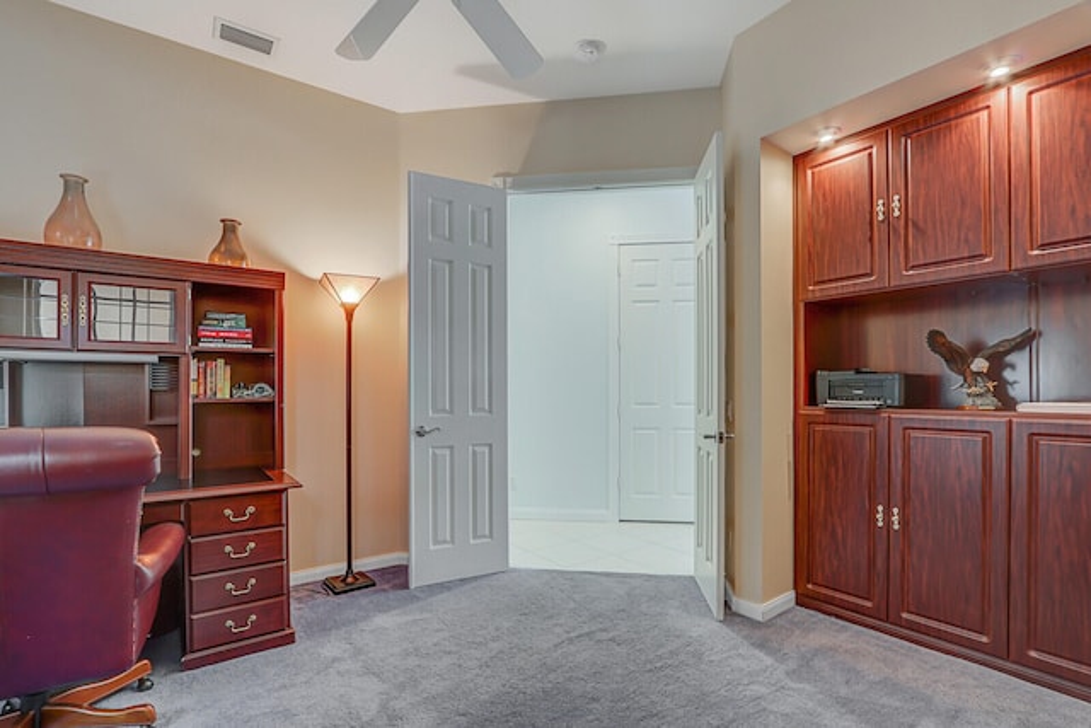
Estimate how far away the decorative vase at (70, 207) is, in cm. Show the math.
Opposite edges: (73, 173), (73, 247)
True size ~ 31.7 cm
Size in the image = 247 - 173 = 74 px
Focal length ~ 580 px
Distance from the camera = focal length * true size / size in the image = 580 * 31.7 / 74 = 248.5 cm
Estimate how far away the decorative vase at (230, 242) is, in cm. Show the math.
Opposite edges: (228, 217), (228, 266)
True size ~ 24.0 cm
Size in the image = 266 - 217 = 49 px
Distance from the camera = focal length * true size / size in the image = 580 * 24.0 / 49 = 284.1 cm
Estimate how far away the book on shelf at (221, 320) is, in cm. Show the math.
Opposite edges: (202, 319), (246, 322)
True size ~ 21.9 cm
Size in the image = sqrt((246 - 202)**2 + (322 - 319)**2) = 44 px
Distance from the camera = focal length * true size / size in the image = 580 * 21.9 / 44 = 288.7 cm
